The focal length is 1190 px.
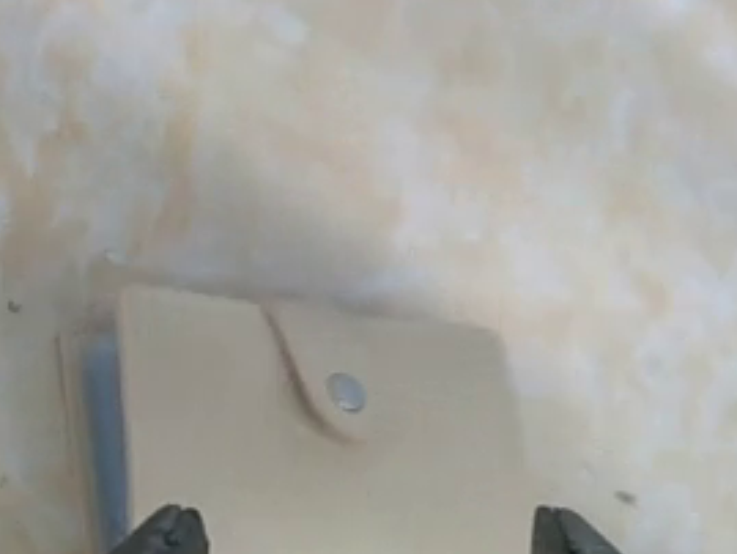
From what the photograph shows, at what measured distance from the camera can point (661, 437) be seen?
36.6cm

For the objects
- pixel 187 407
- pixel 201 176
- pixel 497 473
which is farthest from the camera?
pixel 201 176

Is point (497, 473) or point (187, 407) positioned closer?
point (187, 407)

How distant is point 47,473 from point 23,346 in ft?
0.10

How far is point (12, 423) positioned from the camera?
0.872 ft

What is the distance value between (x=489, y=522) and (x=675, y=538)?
8.9cm

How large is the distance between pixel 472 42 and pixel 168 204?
14.1cm

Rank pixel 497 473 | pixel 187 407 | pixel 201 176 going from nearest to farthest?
pixel 187 407 < pixel 497 473 < pixel 201 176

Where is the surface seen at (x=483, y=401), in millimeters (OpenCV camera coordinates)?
(29, 32, 301)

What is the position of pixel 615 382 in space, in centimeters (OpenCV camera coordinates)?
(7.7, 3.3, 36.7)

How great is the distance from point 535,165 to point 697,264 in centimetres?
7.0

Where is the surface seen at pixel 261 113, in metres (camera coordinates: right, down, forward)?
(-0.031, -0.046, 0.347)

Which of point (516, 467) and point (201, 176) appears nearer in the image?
point (516, 467)

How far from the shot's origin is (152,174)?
0.32 metres

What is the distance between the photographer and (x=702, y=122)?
45.4 cm

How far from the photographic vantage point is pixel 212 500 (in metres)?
0.25

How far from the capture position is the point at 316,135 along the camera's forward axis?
353mm

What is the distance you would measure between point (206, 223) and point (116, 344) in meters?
0.07

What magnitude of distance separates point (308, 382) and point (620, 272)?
15.7 centimetres

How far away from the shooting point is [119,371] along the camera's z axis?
10.22 inches

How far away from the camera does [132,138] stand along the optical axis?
31.9cm

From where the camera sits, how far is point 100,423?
0.28m
